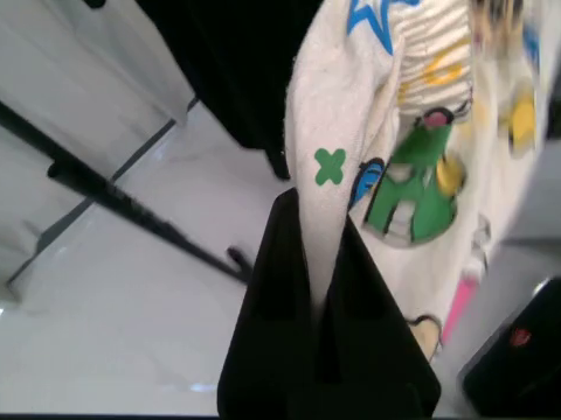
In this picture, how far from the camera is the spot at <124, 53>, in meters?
1.21 m
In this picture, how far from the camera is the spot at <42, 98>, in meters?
1.15 m
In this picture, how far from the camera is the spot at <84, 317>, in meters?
1.25 m
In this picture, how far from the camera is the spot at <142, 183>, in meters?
1.42 m
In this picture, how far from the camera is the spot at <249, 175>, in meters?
1.28 m
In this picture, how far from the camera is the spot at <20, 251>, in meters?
1.38 m
